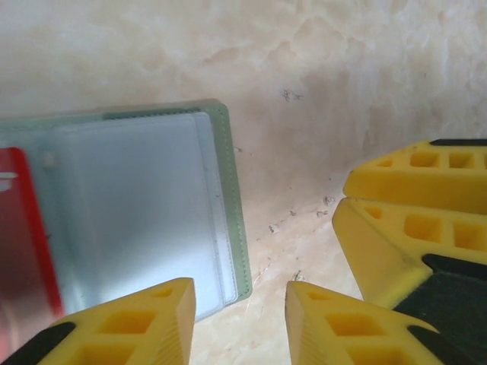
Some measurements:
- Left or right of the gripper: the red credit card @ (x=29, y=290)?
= left
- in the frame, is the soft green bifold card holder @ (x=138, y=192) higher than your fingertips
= yes
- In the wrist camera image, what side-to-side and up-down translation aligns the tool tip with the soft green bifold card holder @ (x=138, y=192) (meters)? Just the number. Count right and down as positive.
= [-0.043, -0.014]
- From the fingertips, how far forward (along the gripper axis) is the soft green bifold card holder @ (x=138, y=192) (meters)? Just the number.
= 0.042
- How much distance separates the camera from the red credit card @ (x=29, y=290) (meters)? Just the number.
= 0.107
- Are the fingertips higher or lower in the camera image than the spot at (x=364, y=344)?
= higher
